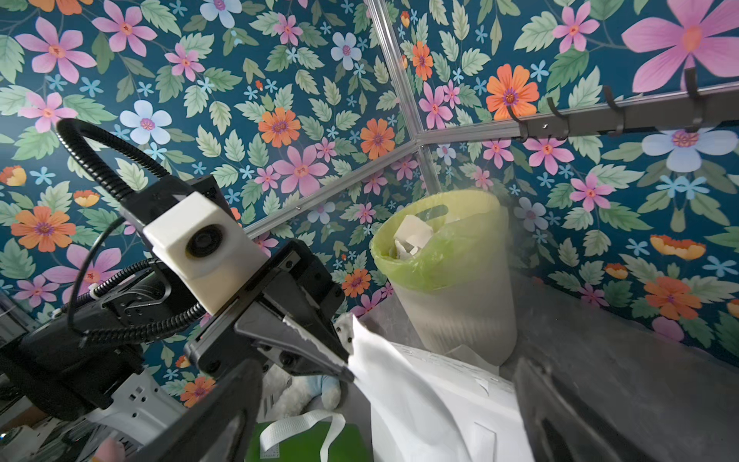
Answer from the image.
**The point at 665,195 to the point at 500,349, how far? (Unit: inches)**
~14.1 inches

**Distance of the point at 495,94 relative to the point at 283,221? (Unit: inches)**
~23.4 inches

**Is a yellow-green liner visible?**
yep

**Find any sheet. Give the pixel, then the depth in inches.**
404,396, 4.9 inches

